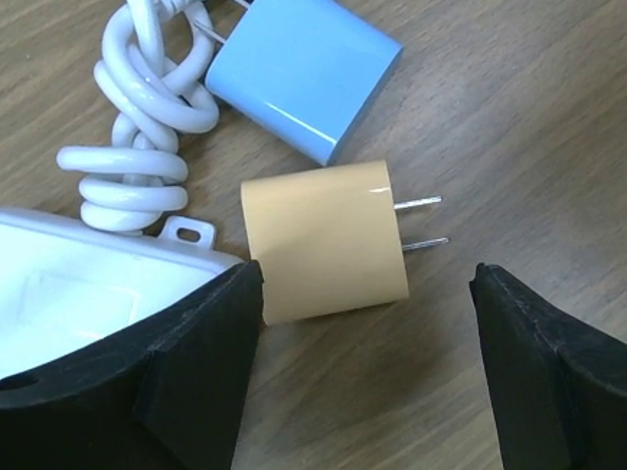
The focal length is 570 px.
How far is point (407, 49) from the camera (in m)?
0.185
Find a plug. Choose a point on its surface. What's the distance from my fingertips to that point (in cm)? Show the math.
Where the fingertips would meet: at (368, 274), depth ≈ 14.9 cm
Plug: at (326, 247), depth ≈ 15.6 cm
Ahead = object depth - fingertip depth = 15.6 - 14.9 = 0.7 cm
Right of the fingertips ≈ -1.2 cm
Down from the fingertips ≈ -0.7 cm
Distance = sqrt(ahead^2 + right^2 + down^2) = sqrt(0.7^2 + (-1.2)^2 + (-0.7)^2) = 1.6 cm
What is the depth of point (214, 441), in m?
0.113
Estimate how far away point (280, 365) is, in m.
0.182
